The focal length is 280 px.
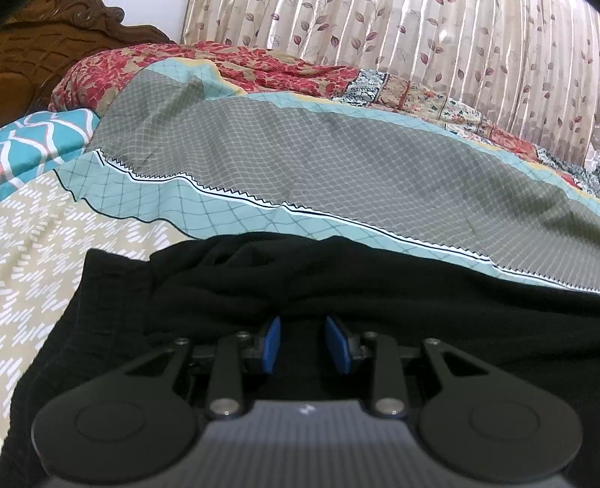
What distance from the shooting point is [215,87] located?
43.9 cm

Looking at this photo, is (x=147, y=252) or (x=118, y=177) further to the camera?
(x=118, y=177)

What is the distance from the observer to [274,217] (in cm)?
25.5

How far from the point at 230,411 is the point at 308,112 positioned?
439mm

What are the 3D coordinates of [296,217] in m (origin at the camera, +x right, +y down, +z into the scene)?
(-0.009, -0.036, 0.261)

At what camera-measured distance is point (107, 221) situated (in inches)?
8.97

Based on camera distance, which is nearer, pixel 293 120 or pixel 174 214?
pixel 174 214

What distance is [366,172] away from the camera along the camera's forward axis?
353 mm

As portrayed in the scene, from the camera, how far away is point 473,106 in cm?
85.3

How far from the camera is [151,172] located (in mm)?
314

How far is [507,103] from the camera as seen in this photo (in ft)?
2.576

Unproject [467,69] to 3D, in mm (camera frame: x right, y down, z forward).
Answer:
(626, -728, 767)

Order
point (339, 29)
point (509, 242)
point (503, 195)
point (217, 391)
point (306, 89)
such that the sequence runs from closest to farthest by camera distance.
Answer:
point (217, 391), point (509, 242), point (503, 195), point (306, 89), point (339, 29)

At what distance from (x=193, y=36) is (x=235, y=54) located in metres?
0.449

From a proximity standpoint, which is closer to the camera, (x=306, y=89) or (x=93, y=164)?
(x=93, y=164)

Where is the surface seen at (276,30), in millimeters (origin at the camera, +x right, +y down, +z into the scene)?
(-119, -889, 831)

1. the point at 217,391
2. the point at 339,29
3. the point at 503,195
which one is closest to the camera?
the point at 217,391

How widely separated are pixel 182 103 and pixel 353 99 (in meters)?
0.418

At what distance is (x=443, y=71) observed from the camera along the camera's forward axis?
80.1 centimetres

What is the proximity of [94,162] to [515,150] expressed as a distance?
1.022 meters

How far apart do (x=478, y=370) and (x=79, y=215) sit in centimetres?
35.7

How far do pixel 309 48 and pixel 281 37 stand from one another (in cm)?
12.9

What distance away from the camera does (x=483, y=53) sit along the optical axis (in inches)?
27.64
